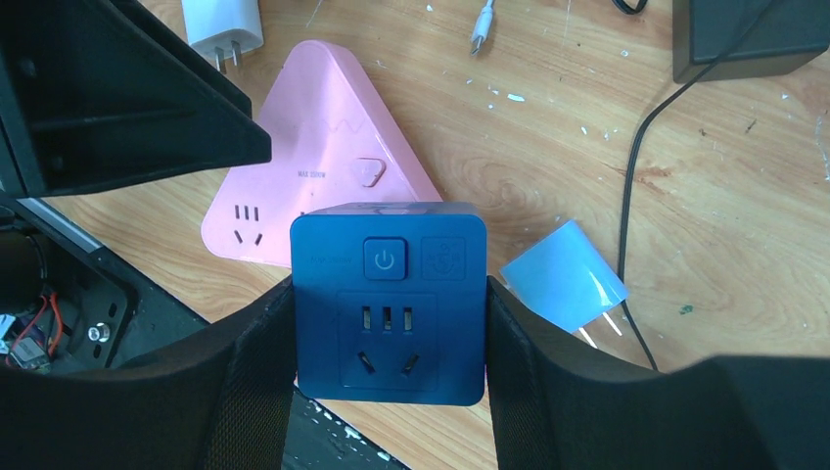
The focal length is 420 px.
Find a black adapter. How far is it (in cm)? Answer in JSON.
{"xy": [788, 39], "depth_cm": 15.7}
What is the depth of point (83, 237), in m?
0.316
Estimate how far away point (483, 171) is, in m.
0.224
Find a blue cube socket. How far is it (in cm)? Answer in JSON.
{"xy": [388, 257], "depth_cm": 12.2}
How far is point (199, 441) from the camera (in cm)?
7.3
